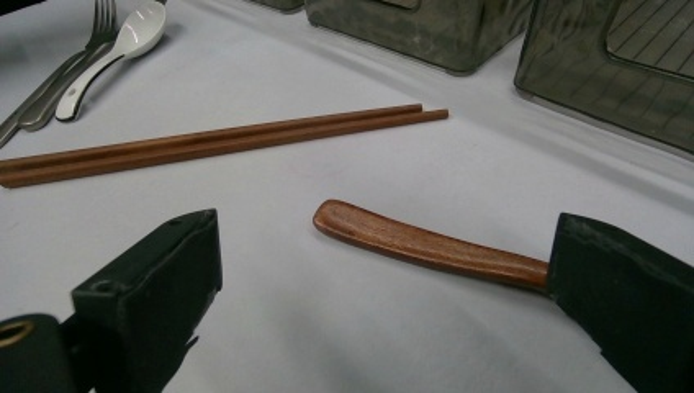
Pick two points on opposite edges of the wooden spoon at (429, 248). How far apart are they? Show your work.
True span ≈ 1.3 cm
Opposite edges: (424, 266), (434, 233)
Span in pixels = sqrt((434 - 424)^2 + (266 - 233)^2) = 34 px
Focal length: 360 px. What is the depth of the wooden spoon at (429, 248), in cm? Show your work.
Depth = focal length * true span / span in pixels = 360 * 1.3 / 34 = 13.8 cm
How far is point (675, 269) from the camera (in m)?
0.060
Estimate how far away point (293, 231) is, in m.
0.155
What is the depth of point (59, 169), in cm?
19.7
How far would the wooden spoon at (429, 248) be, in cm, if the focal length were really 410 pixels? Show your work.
Depth = focal length * true span / span in pixels = 410 * 1.3 / 34 = 15.7 cm
